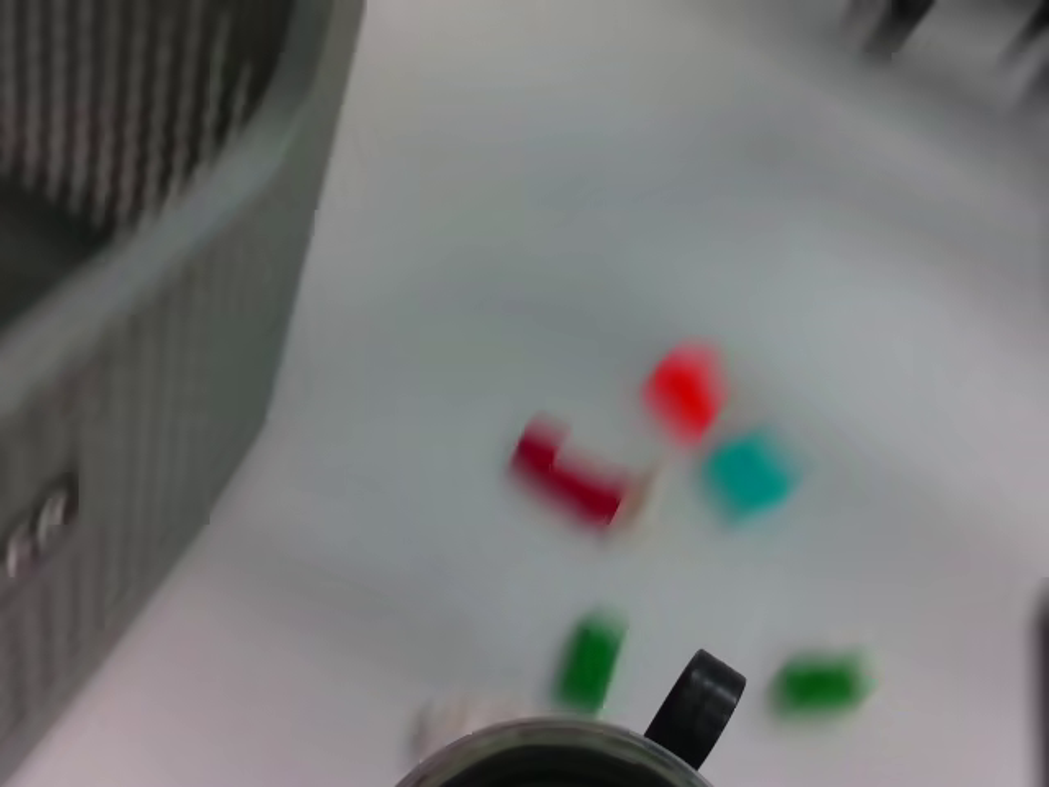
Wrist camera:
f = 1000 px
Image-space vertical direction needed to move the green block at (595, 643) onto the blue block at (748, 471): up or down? Up.
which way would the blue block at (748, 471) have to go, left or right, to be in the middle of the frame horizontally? Left.
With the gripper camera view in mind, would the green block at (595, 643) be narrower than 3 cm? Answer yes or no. Yes.
